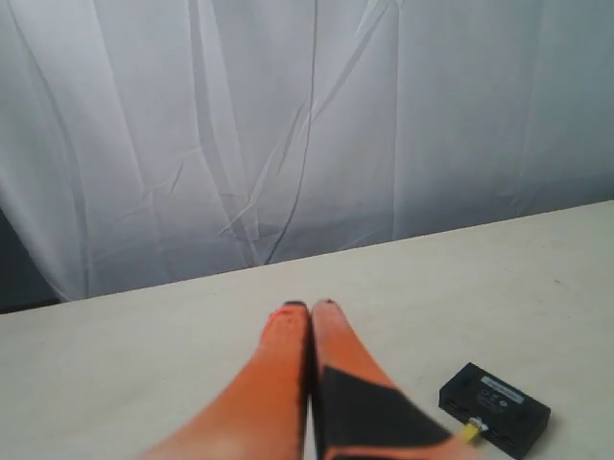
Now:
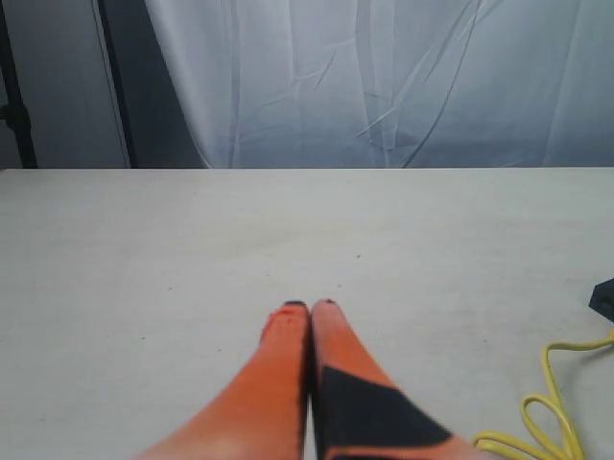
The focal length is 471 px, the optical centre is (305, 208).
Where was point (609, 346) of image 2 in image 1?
hidden
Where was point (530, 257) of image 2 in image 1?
[388, 355]
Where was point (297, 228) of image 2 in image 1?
[164, 367]
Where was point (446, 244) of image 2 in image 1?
hidden
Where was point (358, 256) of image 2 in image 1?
hidden
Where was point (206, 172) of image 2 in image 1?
[58, 307]
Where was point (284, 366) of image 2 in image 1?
on the gripper
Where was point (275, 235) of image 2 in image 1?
[140, 382]
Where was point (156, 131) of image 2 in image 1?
out of view
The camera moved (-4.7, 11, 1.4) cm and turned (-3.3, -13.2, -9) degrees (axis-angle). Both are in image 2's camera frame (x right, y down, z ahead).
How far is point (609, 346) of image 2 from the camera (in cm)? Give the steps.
Match in image 1: hidden, so can't triangulate
Depth by eye ≈ 39.6 cm
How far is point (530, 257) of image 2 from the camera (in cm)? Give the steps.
Match in image 1: (388, 355)
Lens distortion: small
With the camera's turn undone = (388, 355) rotated by (3.3, 13.2, 9) degrees = (480, 355)
Disparity in y = 355 − 257 = 98 px
Pixels from centre = 355 − 208 = 147 px
Depth = (focal length × move down − pixels from centre × move ahead) / disparity = (471 × 11 − 147 × 1.4) / 98 = (5181 − 205.8) / 98 = 4975.2 / 98 = 50.8 cm
